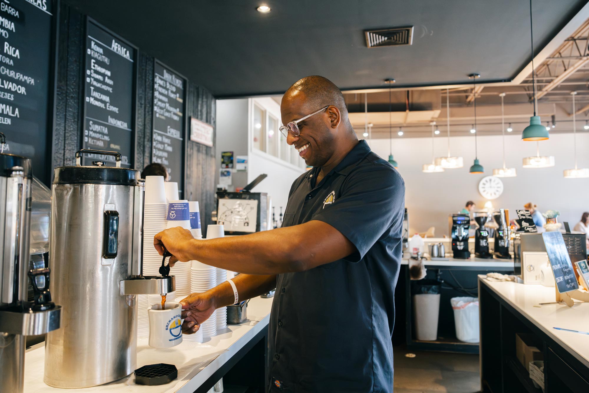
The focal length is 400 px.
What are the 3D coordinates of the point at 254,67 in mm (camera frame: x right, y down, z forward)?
(-413, -1311, 4094)

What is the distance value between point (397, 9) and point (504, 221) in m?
3.11

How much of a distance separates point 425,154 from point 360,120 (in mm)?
3889

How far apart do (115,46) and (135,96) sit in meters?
0.43

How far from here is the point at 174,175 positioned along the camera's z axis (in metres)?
4.24

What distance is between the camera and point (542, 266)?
3.06 metres

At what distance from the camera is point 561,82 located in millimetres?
8375

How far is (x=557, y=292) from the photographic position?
7.85 ft

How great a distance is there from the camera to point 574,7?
9.48 ft

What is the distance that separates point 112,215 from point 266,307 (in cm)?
119

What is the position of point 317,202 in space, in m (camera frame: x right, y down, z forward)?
(0.08, 0.02, 1.40)

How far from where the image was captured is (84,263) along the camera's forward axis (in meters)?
1.00

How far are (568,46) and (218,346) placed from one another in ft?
27.0

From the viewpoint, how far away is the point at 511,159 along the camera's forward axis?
1195 centimetres

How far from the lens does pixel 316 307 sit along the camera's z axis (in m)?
1.25

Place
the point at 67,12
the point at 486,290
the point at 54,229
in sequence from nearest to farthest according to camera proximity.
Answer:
1. the point at 54,229
2. the point at 67,12
3. the point at 486,290

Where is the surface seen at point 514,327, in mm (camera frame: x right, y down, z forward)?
(1699, 1008, 3105)

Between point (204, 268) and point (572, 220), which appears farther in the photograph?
point (572, 220)

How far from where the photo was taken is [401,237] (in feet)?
4.47

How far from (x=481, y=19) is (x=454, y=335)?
3.46m

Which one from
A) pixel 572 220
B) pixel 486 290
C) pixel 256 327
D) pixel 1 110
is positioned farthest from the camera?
pixel 572 220

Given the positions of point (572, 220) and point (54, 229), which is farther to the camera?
point (572, 220)

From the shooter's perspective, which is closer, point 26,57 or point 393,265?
point 393,265
